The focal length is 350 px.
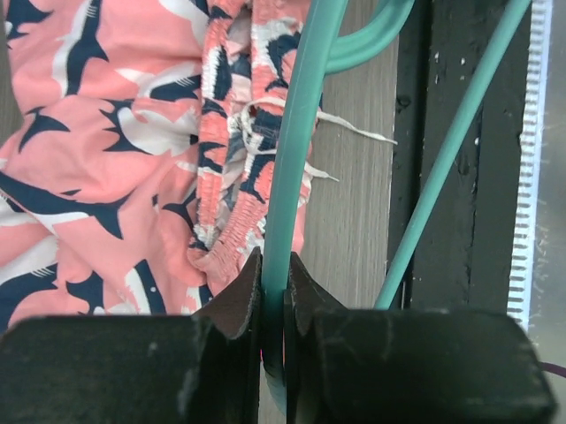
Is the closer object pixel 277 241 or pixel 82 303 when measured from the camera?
pixel 277 241

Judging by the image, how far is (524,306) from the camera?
359mm

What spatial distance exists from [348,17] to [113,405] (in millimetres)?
411

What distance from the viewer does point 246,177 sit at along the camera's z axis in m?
0.312

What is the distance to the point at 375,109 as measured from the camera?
362 millimetres

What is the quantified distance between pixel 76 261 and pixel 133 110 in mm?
137

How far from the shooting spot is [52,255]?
0.308 m

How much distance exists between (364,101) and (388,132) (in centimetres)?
4.2

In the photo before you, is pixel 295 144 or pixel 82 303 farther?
pixel 82 303

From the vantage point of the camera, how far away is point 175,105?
0.314m

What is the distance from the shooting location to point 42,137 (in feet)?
0.909

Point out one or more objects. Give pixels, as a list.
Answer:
- hanger (286,177)

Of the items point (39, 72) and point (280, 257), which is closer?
point (280, 257)

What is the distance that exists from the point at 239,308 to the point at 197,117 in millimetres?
272

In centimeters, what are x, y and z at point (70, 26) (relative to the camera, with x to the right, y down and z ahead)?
(-19.5, -17.2, 31.4)

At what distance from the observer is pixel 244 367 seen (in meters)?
0.051

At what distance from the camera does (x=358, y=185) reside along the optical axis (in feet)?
1.180

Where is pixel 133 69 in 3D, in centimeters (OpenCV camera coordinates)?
(-14.2, -13.7, 32.7)
